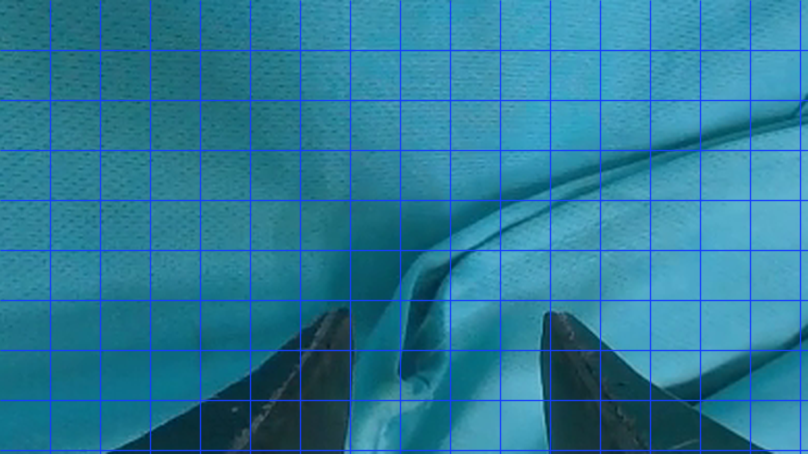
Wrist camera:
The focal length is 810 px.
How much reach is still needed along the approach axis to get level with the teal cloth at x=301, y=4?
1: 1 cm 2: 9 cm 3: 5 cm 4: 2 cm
3
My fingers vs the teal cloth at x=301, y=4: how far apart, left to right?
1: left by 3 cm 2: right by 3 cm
1
